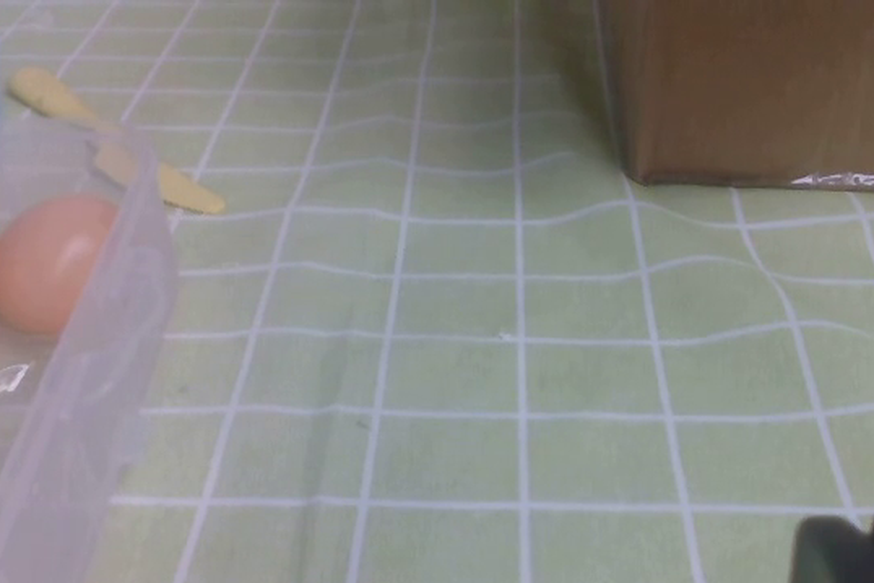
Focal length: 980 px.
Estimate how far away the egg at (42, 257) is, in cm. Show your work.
Actual size ≈ 5.0 cm
Opposite edges: (12, 325), (70, 196)
Size in pixels = √((70 − 12)² + (325 − 196)²) = 141 px
Depth = focal length × actual size / size in pixels = 980 × 5.0 / 141 = 34.8 cm
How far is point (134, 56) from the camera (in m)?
0.551
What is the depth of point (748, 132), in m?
0.411
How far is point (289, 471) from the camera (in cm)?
31.1
